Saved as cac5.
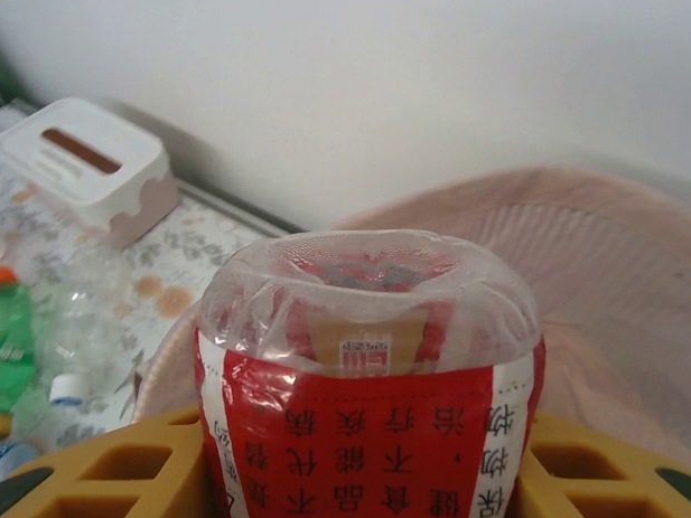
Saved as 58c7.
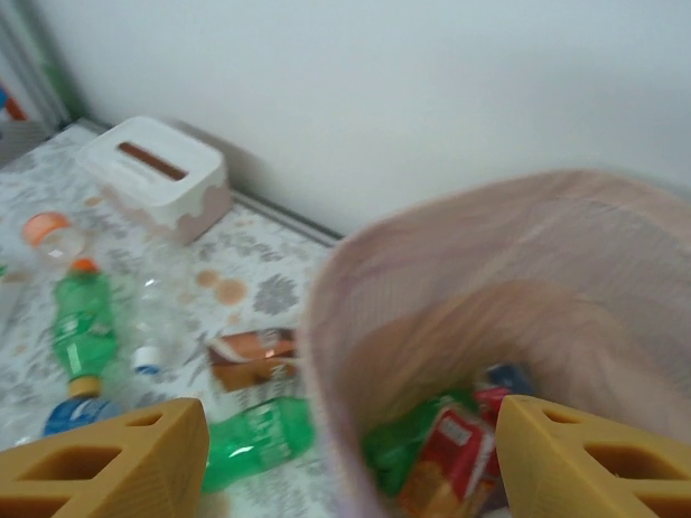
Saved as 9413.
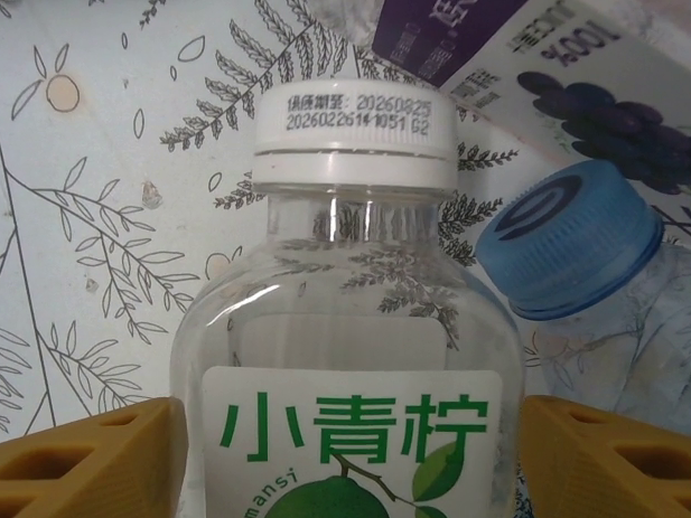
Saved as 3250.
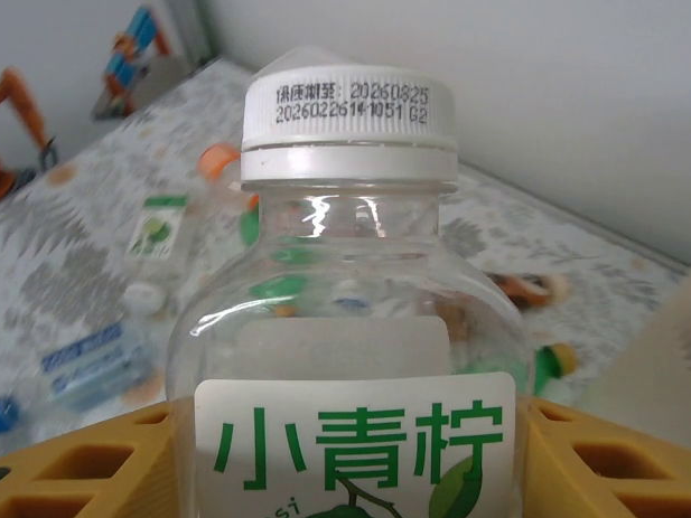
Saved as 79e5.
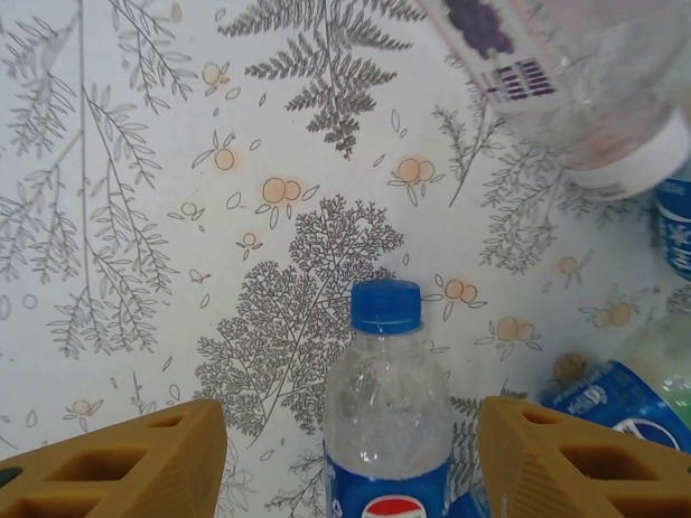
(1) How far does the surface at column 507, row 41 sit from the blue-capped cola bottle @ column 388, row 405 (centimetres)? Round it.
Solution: about 14 cm
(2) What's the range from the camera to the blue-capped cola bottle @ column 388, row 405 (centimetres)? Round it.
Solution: about 17 cm
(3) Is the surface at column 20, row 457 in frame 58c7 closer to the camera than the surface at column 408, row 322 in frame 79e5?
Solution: yes
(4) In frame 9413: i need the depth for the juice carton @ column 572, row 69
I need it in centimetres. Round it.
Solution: about 7 cm
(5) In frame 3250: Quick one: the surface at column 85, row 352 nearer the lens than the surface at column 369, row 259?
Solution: no
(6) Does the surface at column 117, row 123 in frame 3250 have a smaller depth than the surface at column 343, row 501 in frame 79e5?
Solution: no
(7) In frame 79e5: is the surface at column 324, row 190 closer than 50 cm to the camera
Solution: yes
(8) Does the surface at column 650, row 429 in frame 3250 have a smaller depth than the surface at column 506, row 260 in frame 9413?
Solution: no
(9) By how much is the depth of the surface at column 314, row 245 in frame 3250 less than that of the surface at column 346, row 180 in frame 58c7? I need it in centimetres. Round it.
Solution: 50 cm
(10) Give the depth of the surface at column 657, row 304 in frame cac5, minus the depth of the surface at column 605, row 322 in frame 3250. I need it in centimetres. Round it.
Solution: -26 cm
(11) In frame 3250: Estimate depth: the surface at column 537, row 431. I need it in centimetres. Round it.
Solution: about 7 cm
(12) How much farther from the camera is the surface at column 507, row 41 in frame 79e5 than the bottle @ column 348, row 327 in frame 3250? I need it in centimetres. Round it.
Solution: 8 cm
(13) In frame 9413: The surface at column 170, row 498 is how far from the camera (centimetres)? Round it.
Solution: about 9 cm
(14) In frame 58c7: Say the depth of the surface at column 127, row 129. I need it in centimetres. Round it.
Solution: about 65 cm
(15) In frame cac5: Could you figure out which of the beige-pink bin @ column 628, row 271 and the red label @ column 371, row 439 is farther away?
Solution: the beige-pink bin
